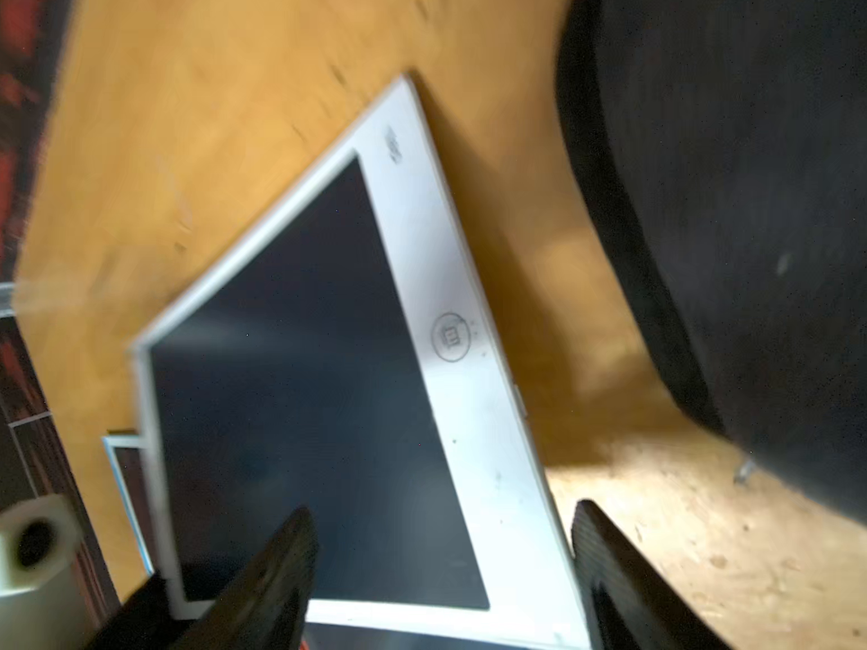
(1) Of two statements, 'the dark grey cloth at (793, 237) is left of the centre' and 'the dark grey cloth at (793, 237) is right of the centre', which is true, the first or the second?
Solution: the second
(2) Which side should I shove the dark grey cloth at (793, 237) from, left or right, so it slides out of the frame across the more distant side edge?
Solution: right
